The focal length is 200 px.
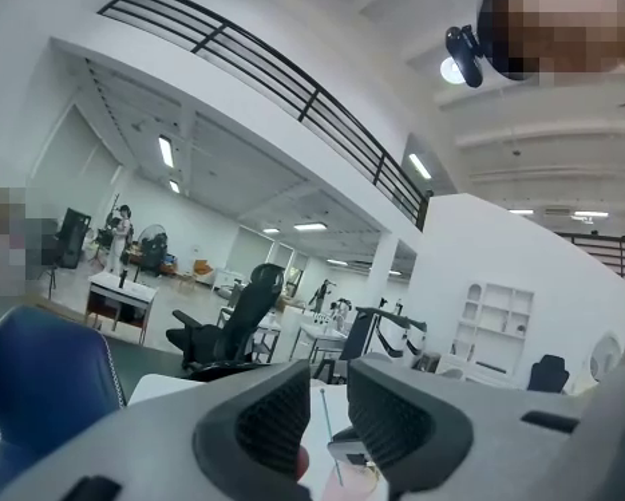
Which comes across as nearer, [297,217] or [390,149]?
[390,149]

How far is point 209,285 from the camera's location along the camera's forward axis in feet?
18.23

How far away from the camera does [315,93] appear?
240.0 cm

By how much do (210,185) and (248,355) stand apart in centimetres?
446.5

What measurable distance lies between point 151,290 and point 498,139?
7.51 metres

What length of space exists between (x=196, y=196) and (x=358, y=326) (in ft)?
17.42

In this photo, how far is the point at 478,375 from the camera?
5.848 ft

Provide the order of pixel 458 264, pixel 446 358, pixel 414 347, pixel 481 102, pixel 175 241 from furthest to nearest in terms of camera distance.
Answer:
pixel 175 241 → pixel 481 102 → pixel 458 264 → pixel 414 347 → pixel 446 358

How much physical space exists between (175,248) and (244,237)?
1.92m

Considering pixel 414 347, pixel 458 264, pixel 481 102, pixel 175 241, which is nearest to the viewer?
pixel 414 347

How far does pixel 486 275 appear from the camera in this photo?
7.934 feet

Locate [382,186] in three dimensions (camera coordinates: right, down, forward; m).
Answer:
(1.214, -1.138, 3.380)

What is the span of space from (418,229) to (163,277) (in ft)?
20.81

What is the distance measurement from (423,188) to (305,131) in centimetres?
506.2

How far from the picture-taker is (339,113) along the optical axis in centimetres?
274.2

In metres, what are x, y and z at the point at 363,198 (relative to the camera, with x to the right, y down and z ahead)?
(0.716, -0.742, 2.786)

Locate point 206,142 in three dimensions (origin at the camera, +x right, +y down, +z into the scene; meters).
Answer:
(-1.647, -1.684, 2.797)

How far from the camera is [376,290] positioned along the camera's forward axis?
3052mm

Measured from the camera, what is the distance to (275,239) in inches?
235.14

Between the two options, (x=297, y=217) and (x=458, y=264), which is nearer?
(x=458, y=264)

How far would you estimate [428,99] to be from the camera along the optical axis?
375.2 cm

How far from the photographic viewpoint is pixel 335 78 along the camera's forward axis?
266.8cm

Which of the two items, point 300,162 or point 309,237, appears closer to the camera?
point 300,162
